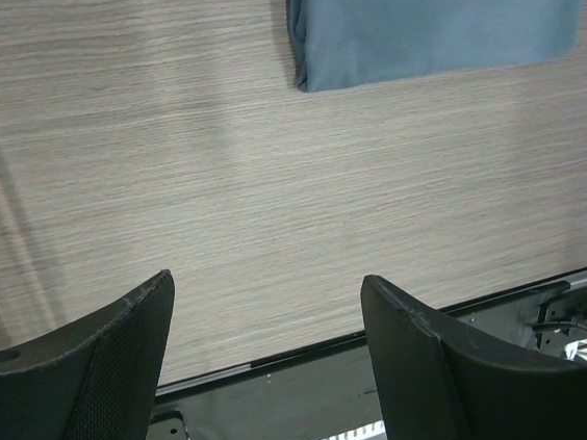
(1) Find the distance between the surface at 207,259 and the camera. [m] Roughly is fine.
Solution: 0.33 m.
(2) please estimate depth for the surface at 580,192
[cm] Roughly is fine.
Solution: 44 cm.
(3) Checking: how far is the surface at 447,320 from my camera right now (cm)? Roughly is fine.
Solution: 10 cm.
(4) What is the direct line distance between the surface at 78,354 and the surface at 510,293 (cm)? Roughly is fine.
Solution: 47 cm.
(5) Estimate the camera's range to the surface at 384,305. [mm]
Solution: 119 mm.
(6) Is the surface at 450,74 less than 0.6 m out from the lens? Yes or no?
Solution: Yes.
